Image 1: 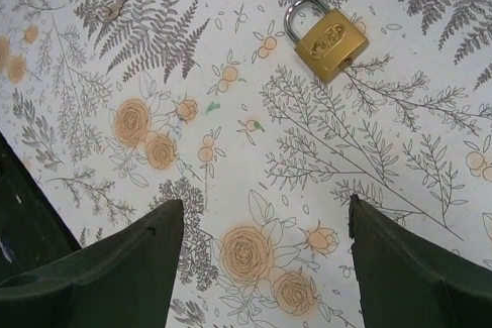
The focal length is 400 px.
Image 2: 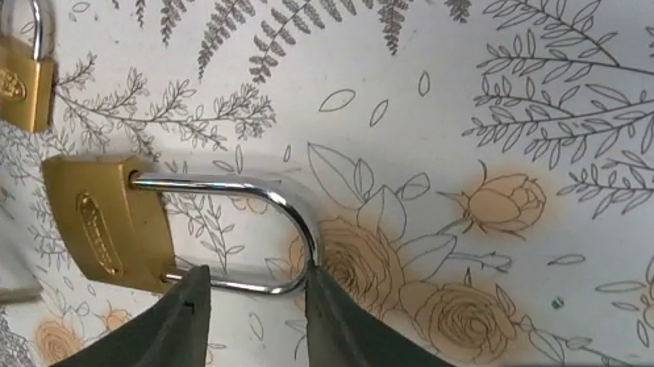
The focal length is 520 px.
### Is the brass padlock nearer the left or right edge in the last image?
Left.

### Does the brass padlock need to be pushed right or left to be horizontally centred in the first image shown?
Left.

